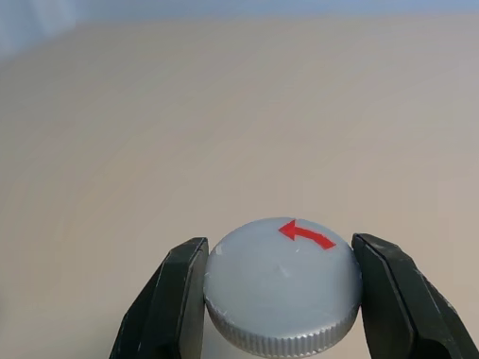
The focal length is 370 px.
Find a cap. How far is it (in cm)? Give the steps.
Pixel: (282, 288)
Endpoints: (204, 288), (360, 288)
Size in pixels = 360 − 204 = 156 px
Physical size ≈ 4.8 cm
Depth = focal length × physical size / size in pixels = 370 × 4.8 / 156 = 11.4 cm
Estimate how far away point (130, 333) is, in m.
0.082
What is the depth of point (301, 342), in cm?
10.2
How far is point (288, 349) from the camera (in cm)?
10.2
